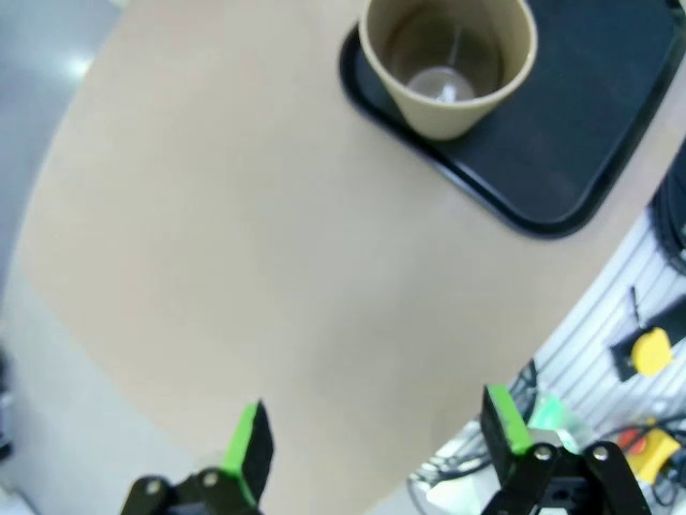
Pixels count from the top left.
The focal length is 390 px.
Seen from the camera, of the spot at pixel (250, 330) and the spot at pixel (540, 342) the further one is the spot at pixel (250, 330).
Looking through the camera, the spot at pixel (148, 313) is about 40.5cm away.
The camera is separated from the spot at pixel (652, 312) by 41.9cm.
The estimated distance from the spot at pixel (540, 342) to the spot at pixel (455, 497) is 30.9cm.
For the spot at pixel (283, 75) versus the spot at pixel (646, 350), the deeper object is the spot at pixel (646, 350).
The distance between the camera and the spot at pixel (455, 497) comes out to 48.2cm.
